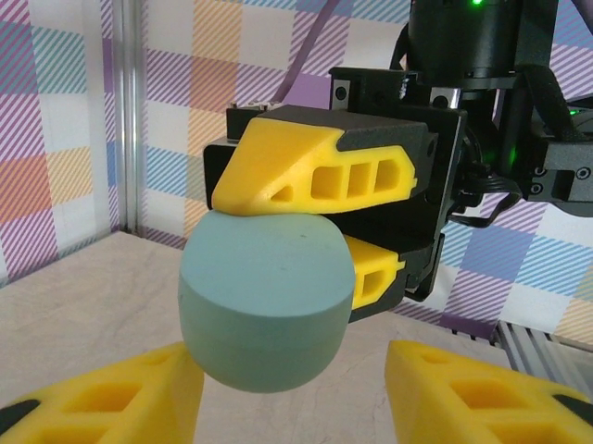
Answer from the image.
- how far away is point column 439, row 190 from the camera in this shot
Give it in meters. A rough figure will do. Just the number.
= 0.14
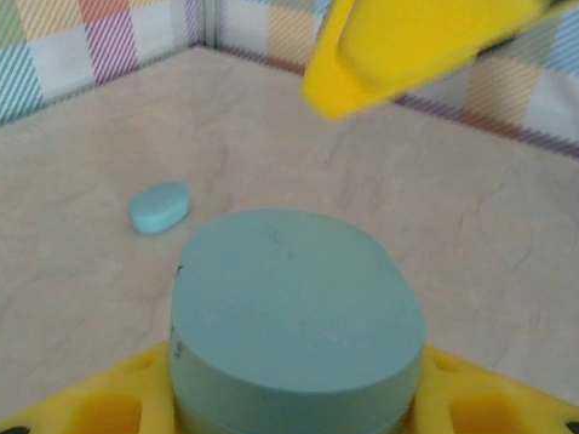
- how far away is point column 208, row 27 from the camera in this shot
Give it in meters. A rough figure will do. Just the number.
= 0.84
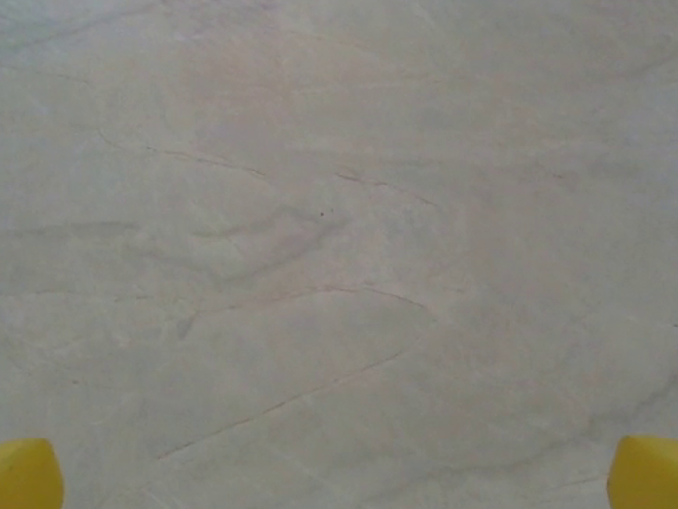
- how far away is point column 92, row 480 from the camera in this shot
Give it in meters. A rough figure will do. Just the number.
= 0.19
